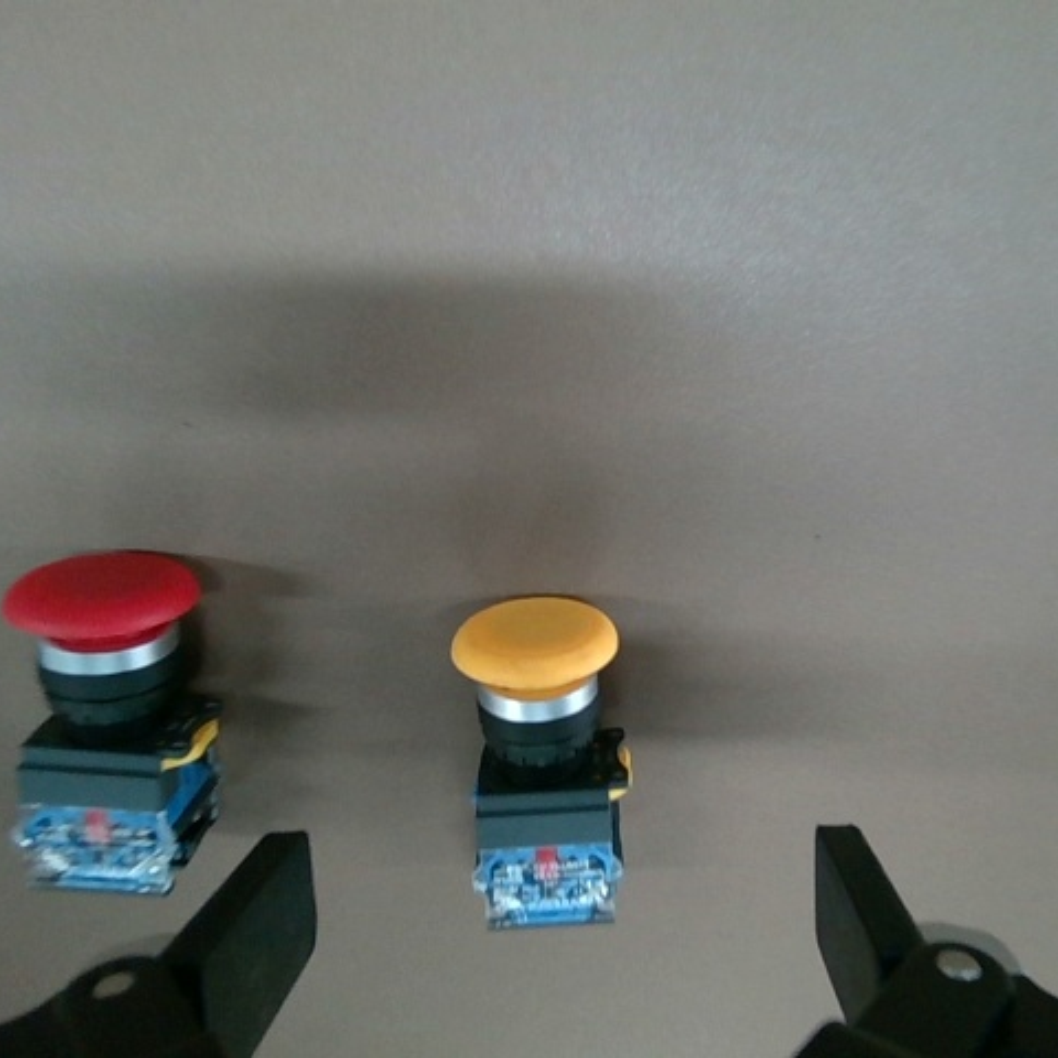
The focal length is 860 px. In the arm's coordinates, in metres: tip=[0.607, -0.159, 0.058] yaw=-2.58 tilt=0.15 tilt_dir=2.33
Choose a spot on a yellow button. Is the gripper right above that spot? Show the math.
Yellow button: at (530, 649)
Spot straight below the gripper: (568, 735)
Offset right in the image ≈ -0.008 m
Offset up in the image ≈ 0.023 m
Image right, in the arm's axes = (cos(yaw), sin(yaw)) = (cos(-2.58), sin(-2.58)) = (-0.846, -0.533)
Image up, in the arm's axes = (-sin(yaw), cos(yaw)) = (0.533, -0.846)
Move = offset right × image right + offset up × image up = -0.008 × (-0.846, -0.533) + 0.023 × (0.533, -0.846) = (0.019, -0.015) m
Goal = tip + move = (0.607, -0.159) + (0.019, -0.015) = (0.626, -0.174) m
Length of the move = √(0.019² + (-0.015)²) = 0.024 m
Lined up (within 0.02 m)? 0.024 ≥ 0.02, so no
